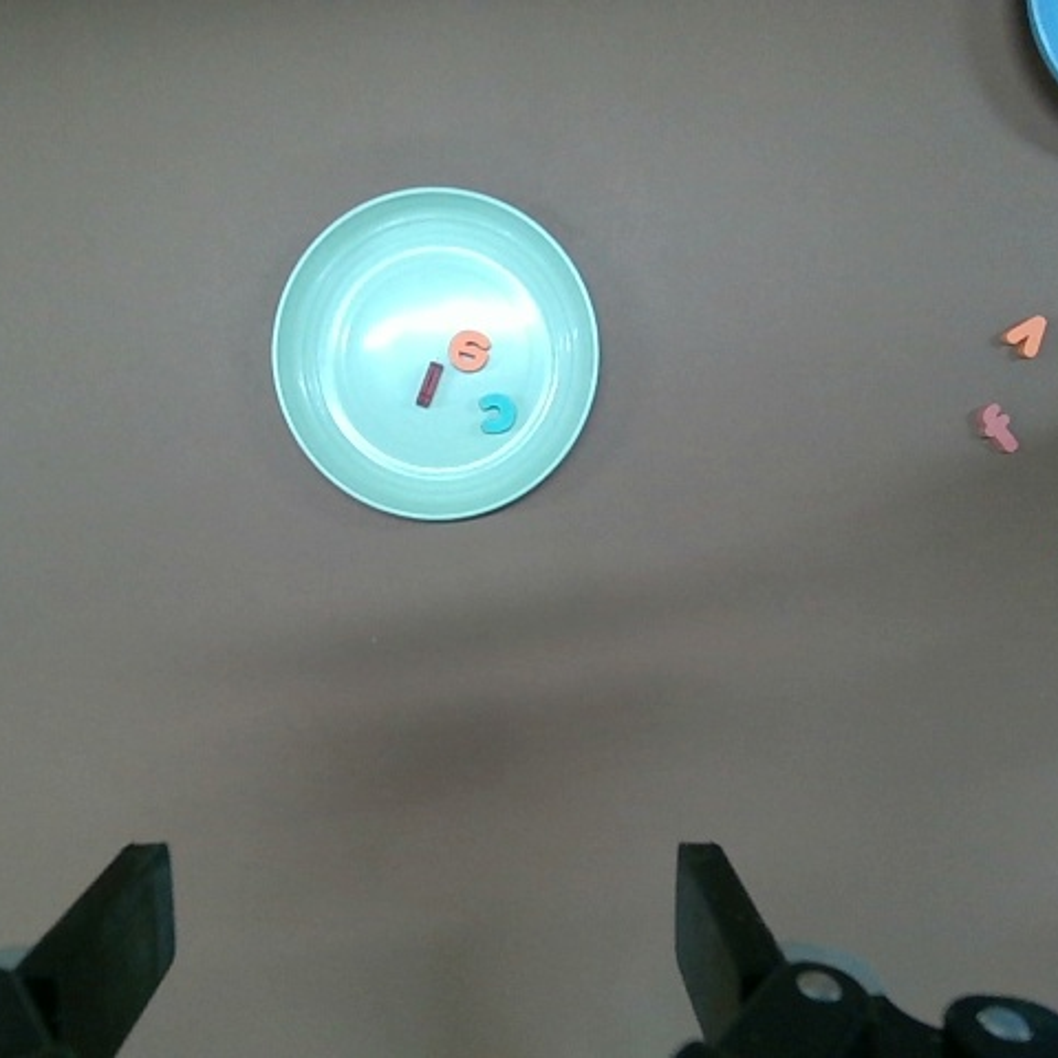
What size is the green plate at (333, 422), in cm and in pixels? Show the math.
Physical size ≈ 20.0 cm
Edge pixels: (435, 188), (435, 521)
Size in pixels = 521 − 188 = 333 px
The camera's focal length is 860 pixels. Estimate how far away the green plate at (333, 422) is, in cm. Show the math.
Depth = focal length × physical size / size in pixels = 860 × 20.0 / 333 = 51.7 cm
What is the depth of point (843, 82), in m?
0.519
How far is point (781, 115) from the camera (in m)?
0.522
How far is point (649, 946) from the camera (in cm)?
59.3
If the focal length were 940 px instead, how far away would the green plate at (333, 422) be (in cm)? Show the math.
Depth = focal length × physical size / size in pixels = 940 × 20.0 / 333 = 56.5 cm
